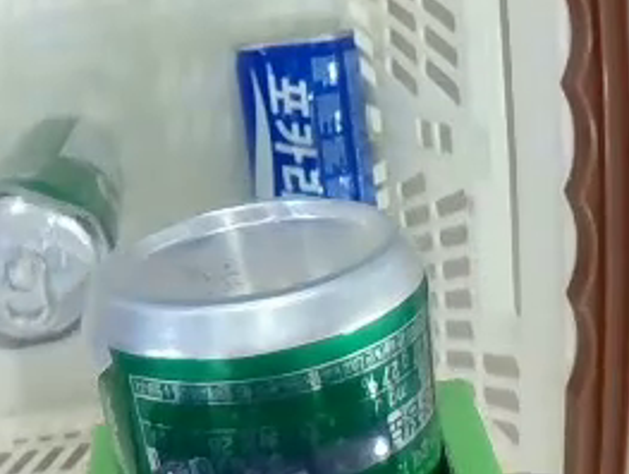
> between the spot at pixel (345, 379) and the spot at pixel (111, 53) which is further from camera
the spot at pixel (111, 53)
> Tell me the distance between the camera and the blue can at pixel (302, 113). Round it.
about 34cm
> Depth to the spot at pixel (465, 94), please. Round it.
about 27cm
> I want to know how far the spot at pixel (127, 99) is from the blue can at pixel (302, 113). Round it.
about 8cm
